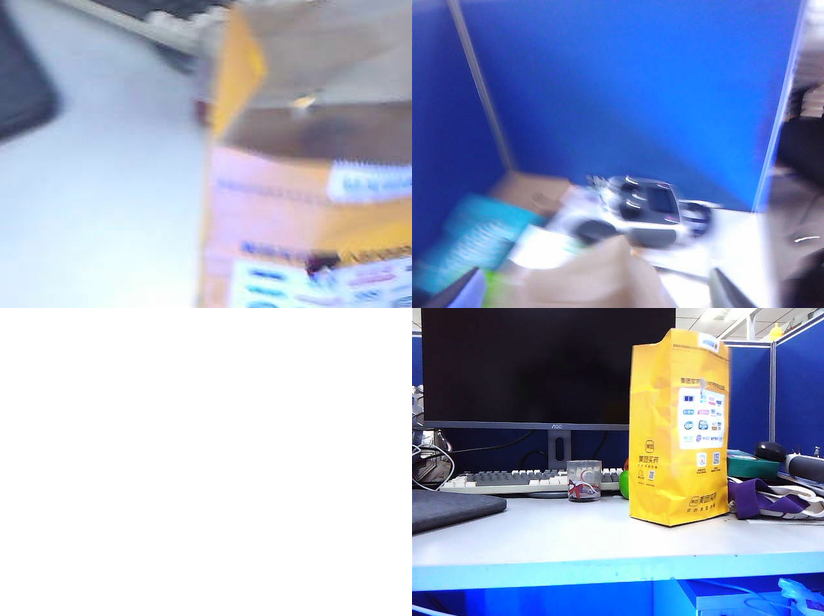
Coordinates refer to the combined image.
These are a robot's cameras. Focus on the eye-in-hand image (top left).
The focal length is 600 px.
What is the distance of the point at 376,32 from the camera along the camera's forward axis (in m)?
0.301

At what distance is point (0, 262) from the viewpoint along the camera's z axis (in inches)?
19.90

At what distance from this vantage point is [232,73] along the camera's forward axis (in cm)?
27.2

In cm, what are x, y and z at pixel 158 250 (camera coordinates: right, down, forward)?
(-4.1, 8.4, 52.0)

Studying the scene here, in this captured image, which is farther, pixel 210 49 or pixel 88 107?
pixel 88 107

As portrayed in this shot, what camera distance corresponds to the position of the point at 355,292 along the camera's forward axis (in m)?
0.307

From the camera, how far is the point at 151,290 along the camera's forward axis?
49.5 centimetres

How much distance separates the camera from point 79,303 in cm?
48.4

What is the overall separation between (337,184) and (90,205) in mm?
355

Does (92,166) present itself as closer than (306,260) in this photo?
No

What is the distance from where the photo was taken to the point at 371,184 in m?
0.231

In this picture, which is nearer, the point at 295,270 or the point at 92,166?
the point at 295,270

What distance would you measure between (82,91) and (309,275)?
42.1 cm

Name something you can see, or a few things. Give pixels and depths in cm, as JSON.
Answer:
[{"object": "yellow paper bag", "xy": [369, 208], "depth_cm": 24.6}]

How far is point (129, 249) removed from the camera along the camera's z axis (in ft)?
1.705

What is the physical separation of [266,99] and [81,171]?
0.360 metres

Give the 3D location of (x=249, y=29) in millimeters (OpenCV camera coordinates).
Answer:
(20, -57, 276)

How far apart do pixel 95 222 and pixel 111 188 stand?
1.61 inches
